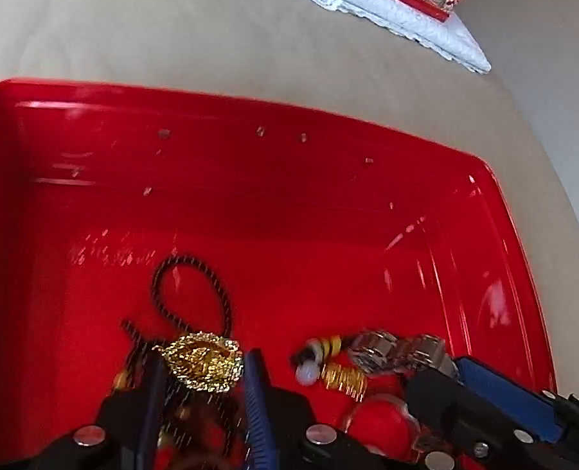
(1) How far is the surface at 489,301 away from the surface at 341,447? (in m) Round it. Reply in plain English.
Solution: Going straight from the surface at 489,301 to the surface at 341,447 covers 0.16 m.
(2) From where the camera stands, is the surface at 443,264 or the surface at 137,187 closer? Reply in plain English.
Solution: Between the surface at 443,264 and the surface at 137,187, the lens is nearest to the surface at 137,187.
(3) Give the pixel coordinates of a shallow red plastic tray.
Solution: 307,173
